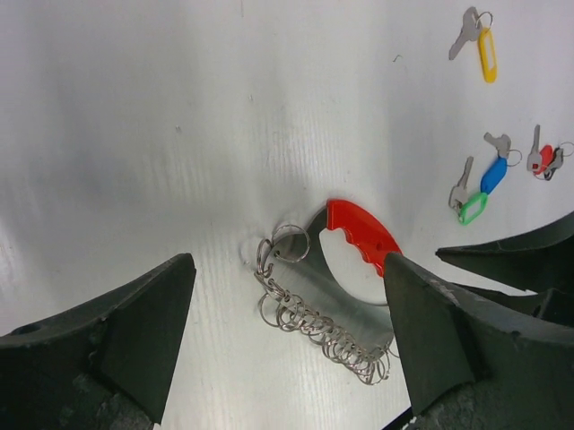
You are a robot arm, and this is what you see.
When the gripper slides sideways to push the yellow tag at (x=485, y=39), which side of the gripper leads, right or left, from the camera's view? Right
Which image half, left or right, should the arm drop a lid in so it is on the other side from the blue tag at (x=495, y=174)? Left
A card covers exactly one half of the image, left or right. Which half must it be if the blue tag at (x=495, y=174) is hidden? Right
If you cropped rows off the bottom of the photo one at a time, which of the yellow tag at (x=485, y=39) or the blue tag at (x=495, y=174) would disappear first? The blue tag
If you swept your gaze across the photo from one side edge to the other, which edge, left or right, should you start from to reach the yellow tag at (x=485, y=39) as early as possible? Right
